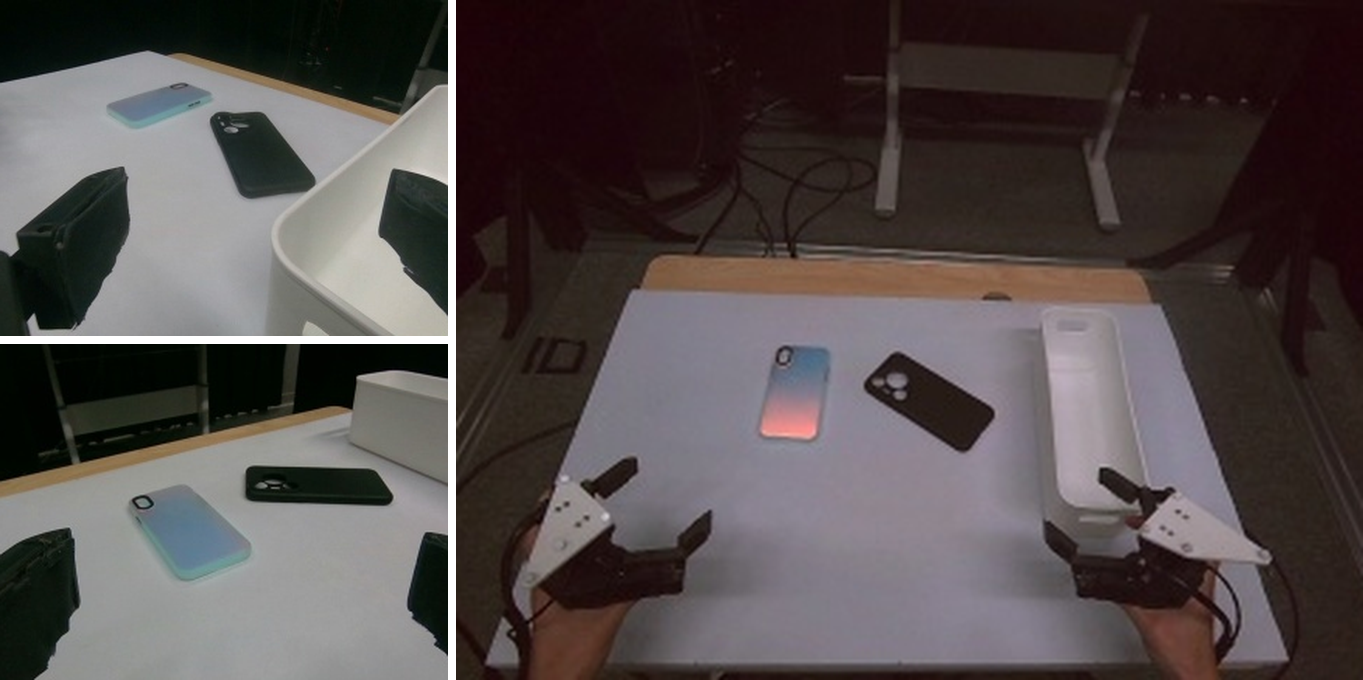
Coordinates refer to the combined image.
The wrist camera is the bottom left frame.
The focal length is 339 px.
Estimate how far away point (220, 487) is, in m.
0.412
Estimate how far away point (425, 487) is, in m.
0.404
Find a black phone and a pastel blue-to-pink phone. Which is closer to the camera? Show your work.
Black phone: pixel (316, 484), depth ≈ 39.4 cm
Pastel blue-to-pink phone: pixel (190, 529), depth ≈ 32.5 cm
Compare the depths: 32.5 < 39.4
Closer to the camera: pastel blue-to-pink phone
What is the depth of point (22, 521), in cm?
35.7
